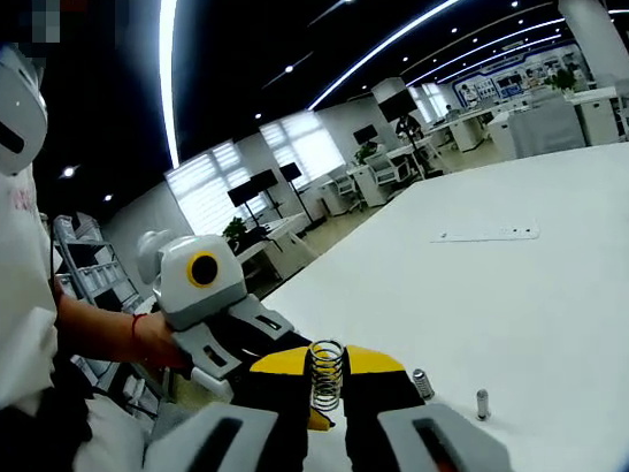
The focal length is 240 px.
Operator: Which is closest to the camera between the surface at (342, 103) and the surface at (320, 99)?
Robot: From the camera's viewpoint, the closer of the surface at (342, 103) and the surface at (320, 99) is the surface at (320, 99).
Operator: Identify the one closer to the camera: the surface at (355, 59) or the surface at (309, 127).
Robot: Of the surface at (309, 127) and the surface at (355, 59), the one nearer the lens is the surface at (355, 59).
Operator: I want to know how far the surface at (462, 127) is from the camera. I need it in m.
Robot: From where the picture was taken, the surface at (462, 127) is about 4.33 m away.
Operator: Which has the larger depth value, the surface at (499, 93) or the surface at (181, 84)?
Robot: Comparing the surface at (499, 93) with the surface at (181, 84), the object at greater depth is the surface at (499, 93).
